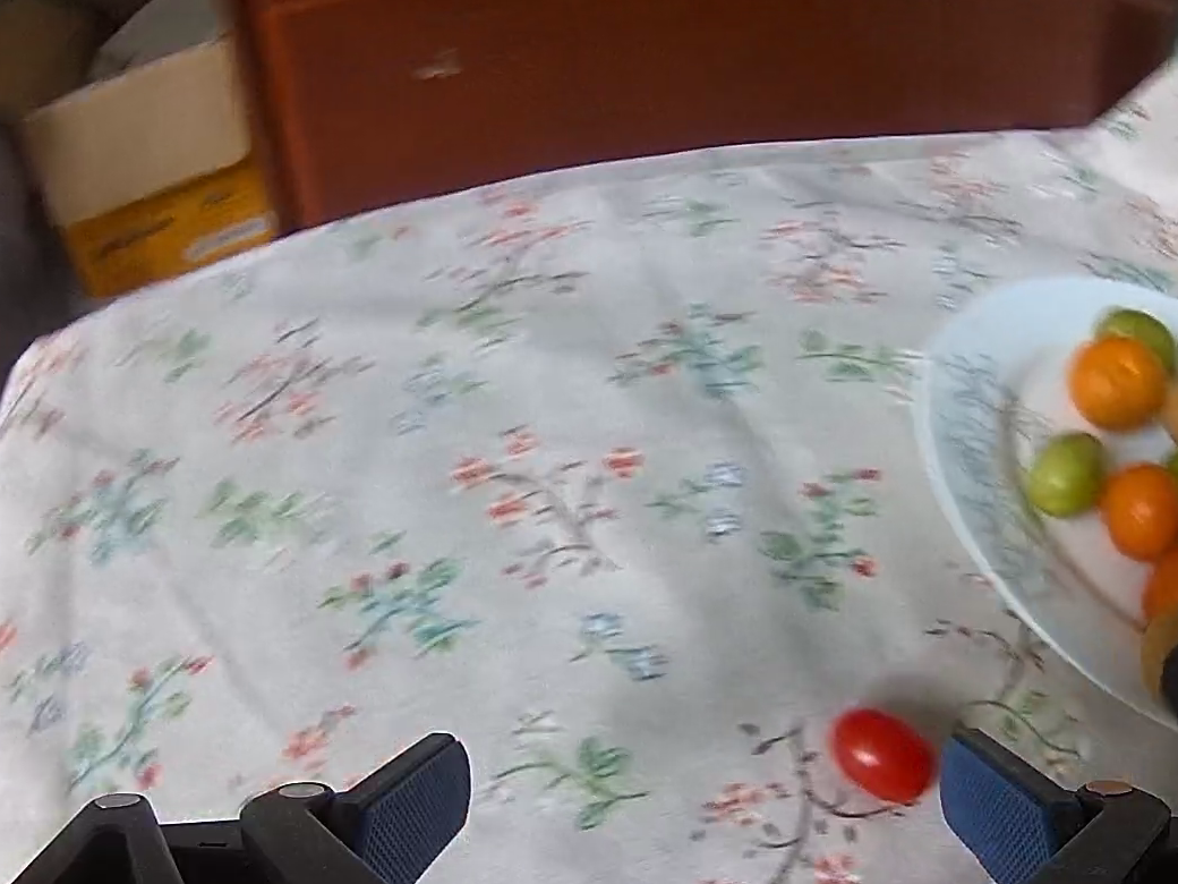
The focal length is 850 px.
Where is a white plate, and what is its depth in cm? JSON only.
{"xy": [991, 389], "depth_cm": 27.3}
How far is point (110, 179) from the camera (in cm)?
33.0
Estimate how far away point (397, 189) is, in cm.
29.9
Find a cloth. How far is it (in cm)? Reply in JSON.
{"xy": [557, 470], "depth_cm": 24.8}
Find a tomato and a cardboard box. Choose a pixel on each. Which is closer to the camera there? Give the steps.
Tomato: pixel (885, 757), depth ~ 19.0 cm
Cardboard box: pixel (148, 179), depth ~ 34.3 cm
Compare the depths: 19.0 < 34.3
Closer: tomato
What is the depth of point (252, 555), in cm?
22.2
